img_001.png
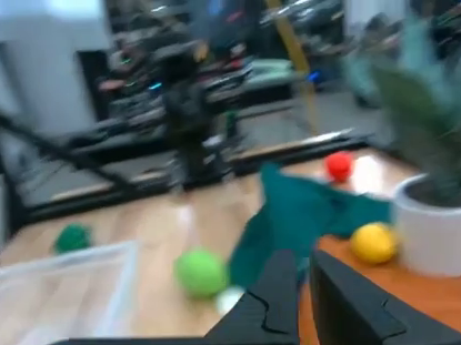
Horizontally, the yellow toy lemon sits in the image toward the right.
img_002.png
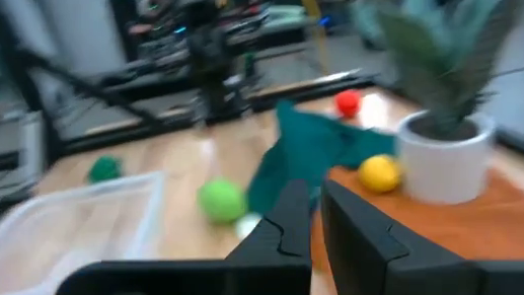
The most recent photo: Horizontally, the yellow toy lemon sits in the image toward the right.
